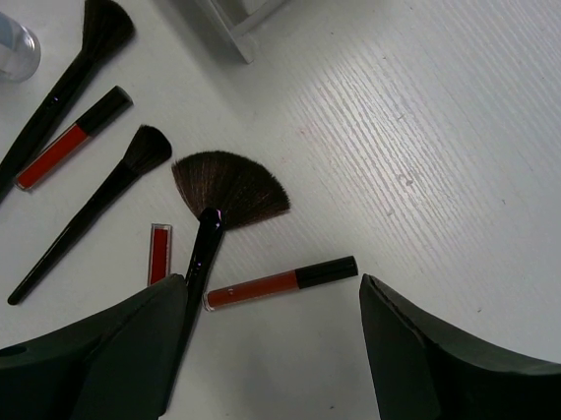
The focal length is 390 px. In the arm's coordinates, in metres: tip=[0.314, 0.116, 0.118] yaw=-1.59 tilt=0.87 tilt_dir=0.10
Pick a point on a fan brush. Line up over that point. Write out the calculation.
Fan brush: pixel (227, 190)
Spot straight below the gripper: (301, 263)
Gap right in the image ≈ -0.049 m
Gap up in the image ≈ 0.047 m
Image right, in the arm's axes = (cos(yaw), sin(yaw)) = (cos(-1.59), sin(-1.59)) = (-0.019, -1.000)
Image up, in the arm's axes = (-sin(yaw), cos(yaw)) = (1.000, -0.019)
Move = gap right × image right + gap up × image up = -0.049 × (-0.019, -1.000) + 0.047 × (1.000, -0.019) = (0.048, 0.048) m
New position = tip + move = (0.314, 0.116) + (0.048, 0.048) = (0.362, 0.164) m
Length of the move = √(0.048² + 0.048²) = 0.068 m
Lined up before moving (within 0.02 m)? 0.068 ≥ 0.02, so no
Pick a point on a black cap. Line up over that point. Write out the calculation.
Black cap: pixel (327, 271)
Spot straight below the gripper: (301, 263)
Gap right in the image ≈ 0.017 m
Gap up in the image ≈ -0.005 m
Image right, in the arm's axes = (cos(yaw), sin(yaw)) = (cos(-1.59), sin(-1.59)) = (-0.019, -1.000)
Image up, in the arm's axes = (-sin(yaw), cos(yaw)) = (1.000, -0.019)
Move = gap right × image right + gap up × image up = 0.017 × (-0.019, -1.000) + (-0.005) × (1.000, -0.019) = (-0.005, -0.017) m
New position = tip + move = (0.314, 0.116) + (-0.005, -0.017) = (0.309, 0.099) m
Length of the move = √((-0.005)² + (-0.017)²) = 0.018 m
Lined up before moving (within 0.02 m)? 0.018 < 0.02, so yes
